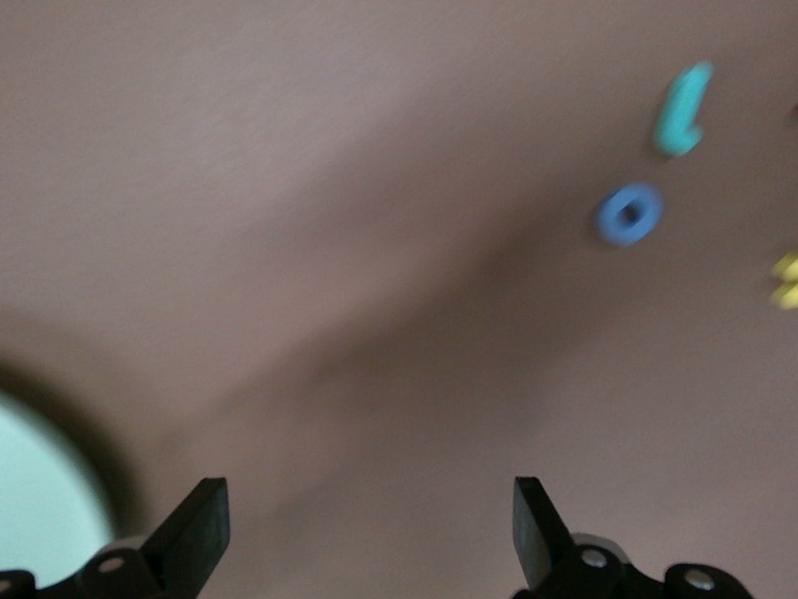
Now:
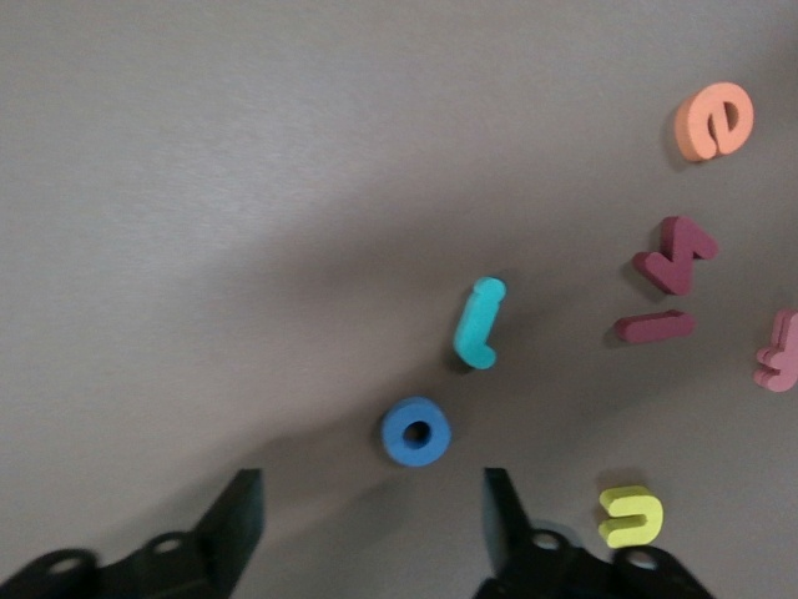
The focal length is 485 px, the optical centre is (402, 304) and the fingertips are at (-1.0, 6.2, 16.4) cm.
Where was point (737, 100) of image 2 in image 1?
out of view
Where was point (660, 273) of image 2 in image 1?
out of view
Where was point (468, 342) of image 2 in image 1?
[668, 134]
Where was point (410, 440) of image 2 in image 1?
[624, 220]
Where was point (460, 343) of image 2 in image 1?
[660, 138]
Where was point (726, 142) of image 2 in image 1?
out of view
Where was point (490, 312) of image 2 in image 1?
[692, 99]
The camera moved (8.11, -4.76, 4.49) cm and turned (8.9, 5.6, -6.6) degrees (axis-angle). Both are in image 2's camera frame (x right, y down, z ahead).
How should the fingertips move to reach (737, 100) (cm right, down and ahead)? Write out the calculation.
In image 1: out of view, so can't triangulate
Depth: about 17.1 cm
Right of the camera = (x - centre x) * depth / focal length = (737 - 402) * 17.1 / 485 = 11.8 cm
Down from the camera = (y - centre y) * depth / focal length = (100 - 304) * 17.1 / 485 = -7.2 cm
From the fingertips = (right, down, depth) - fingertips = (11.8, -7.2, 17.1) - (-1.0, 6.2, 16.4) = (12.8, -13.4, 0.7) cm
If I closed now, would that point be between the fingertips? no
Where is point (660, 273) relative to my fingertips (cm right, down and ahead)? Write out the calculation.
In image 1: out of view, so can't triangulate
Depth: about 18.0 cm
Right of the camera = (x - centre x) * depth / focal length = (660 - 402) * 18.0 / 485 = 9.6 cm
Down from the camera = (y - centre y) * depth / focal length = (273 - 304) * 18.0 / 485 = -1.2 cm
From the fingertips = (right, down, depth) - fingertips = (9.6, -1.2, 18.0) - (-1.0, 6.2, 16.4) = (10.6, -7.4, 1.6) cm
If I closed now, would that point be between the fingertips? no
